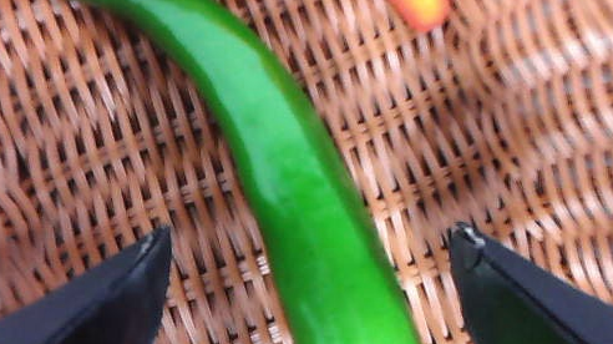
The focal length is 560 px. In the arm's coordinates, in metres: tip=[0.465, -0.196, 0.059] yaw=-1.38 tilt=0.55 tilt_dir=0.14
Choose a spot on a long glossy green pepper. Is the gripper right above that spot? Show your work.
Long glossy green pepper: pixel (293, 191)
Where the gripper would land: (313, 243)
Error right in the picture ≈ -0.005 m
Error up in the picture ≈ 0.013 m
Picture right, in the arm's axes = (cos(yaw), sin(yaw)) = (cos(-1.38), sin(-1.38)) = (0.190, -0.982)
Picture up, in the arm's axes = (-sin(yaw), cos(yaw)) = (0.982, 0.190)
Move = error right × picture right + error up × picture up = -0.005 × (0.190, -0.982) + 0.013 × (0.982, 0.190) = (0.012, 0.007) m
New position = tip + move = (0.465, -0.196) + (0.012, 0.007) = (0.477, -0.189) m
Length of the move = √(0.012² + 0.007²) = 0.014 m
Lined up (within 0.02 m)? 0.014 < 0.02, so yes
